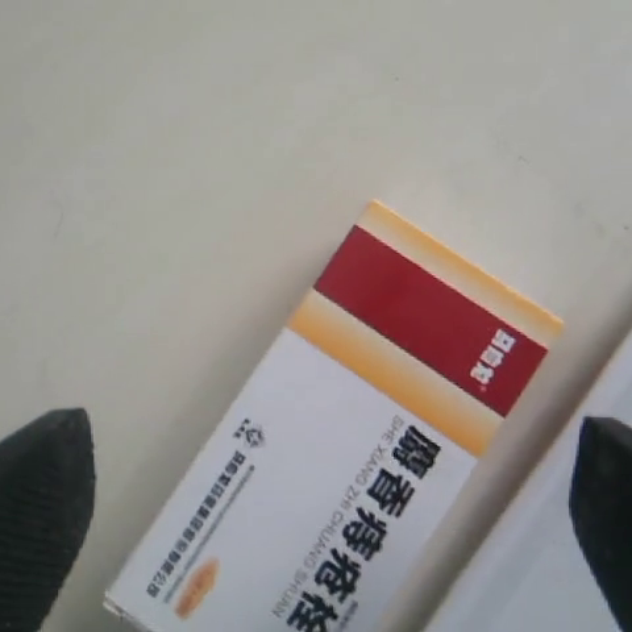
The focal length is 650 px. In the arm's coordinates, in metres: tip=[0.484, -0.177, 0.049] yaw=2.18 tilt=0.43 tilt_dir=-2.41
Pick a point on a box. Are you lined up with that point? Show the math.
Box: pixel (303, 514)
Going straight down, the gripper lands at: (350, 426)
Error right in the picture ≈ -0.012 m
Error up in the picture ≈ -0.021 m
Picture right, in the arm's axes = (cos(yaw), sin(yaw)) = (cos(2.18), sin(2.18)) = (-0.572, 0.820)
Picture up, in the arm's axes = (-sin(yaw), cos(yaw)) = (-0.820, -0.572)
Move = error right × picture right + error up × picture up = -0.012 × (-0.572, 0.820) + (-0.021) × (-0.820, -0.572) = (0.024, 0.002) m
New position = tip + move = (0.484, -0.177) + (0.024, 0.002) = (0.508, -0.175) m
Length of the move = √(0.024² + 0.002²) = 0.024 m
Lined up (within 0.02 m)? 0.024 ≥ 0.02, so no
